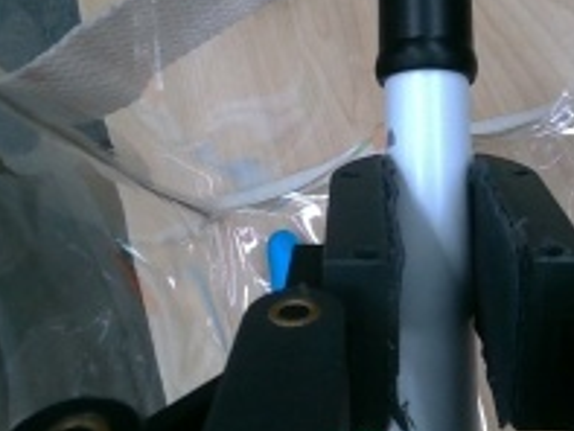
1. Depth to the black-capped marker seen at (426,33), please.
0.115m
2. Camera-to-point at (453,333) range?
0.103m
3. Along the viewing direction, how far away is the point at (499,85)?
0.294m
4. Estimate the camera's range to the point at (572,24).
0.290m
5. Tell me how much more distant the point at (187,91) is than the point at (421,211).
0.224m
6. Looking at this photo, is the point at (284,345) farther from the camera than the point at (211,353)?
nope
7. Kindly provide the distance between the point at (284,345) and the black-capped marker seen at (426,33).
0.071m
